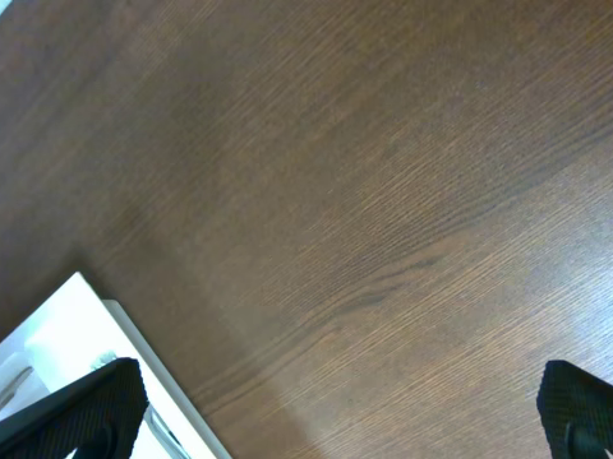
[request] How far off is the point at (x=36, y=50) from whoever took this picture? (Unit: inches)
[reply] Approximately 15.7 inches.
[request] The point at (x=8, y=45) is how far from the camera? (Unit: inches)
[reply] 16.0 inches.
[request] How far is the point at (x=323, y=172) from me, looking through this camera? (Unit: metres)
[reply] Close to 0.334 metres.
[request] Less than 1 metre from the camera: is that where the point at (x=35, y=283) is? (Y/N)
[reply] Y
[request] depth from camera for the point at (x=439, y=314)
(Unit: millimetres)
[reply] Looks like 319 millimetres.
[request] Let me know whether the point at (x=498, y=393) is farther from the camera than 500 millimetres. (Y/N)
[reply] N
